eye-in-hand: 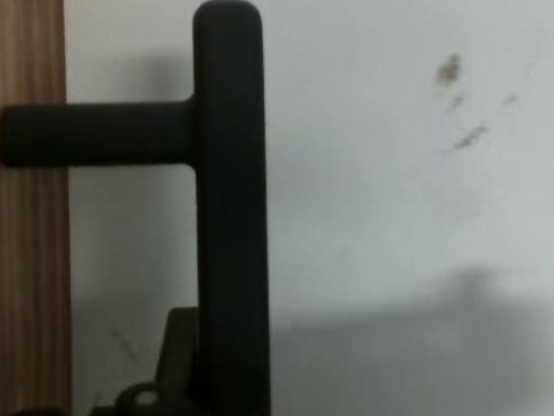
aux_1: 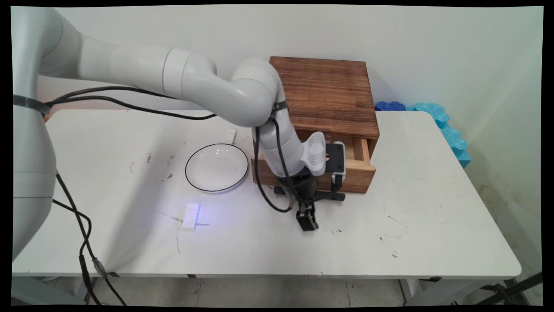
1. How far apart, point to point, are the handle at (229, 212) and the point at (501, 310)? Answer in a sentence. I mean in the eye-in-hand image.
The estimated distance from the point at (501, 310) to the handle at (229, 212) is 12.2 cm.
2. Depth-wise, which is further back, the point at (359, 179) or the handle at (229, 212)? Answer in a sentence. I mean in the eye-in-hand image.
Seen from the camera, of the point at (359, 179) and the handle at (229, 212) the further one is the point at (359, 179).
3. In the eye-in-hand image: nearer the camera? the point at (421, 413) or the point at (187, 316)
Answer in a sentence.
Of the point at (421, 413) and the point at (187, 316), the lower depth value goes to the point at (187, 316).
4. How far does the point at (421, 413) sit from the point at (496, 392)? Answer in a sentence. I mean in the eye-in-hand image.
A string stretched from the point at (496, 392) to the point at (421, 413) would measure 2.3 cm.
